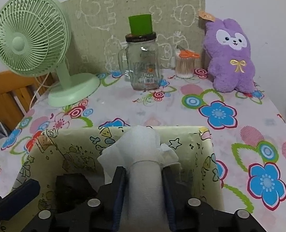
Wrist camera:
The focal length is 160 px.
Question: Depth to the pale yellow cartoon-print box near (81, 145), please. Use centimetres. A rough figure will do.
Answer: 18 cm

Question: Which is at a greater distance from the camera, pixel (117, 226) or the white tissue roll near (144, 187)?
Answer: The white tissue roll near (144, 187)

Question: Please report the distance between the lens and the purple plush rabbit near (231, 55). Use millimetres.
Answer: 342 mm

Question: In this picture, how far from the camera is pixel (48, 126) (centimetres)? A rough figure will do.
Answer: 35 cm

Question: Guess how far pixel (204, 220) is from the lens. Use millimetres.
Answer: 59 mm

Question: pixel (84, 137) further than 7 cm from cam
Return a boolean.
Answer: True

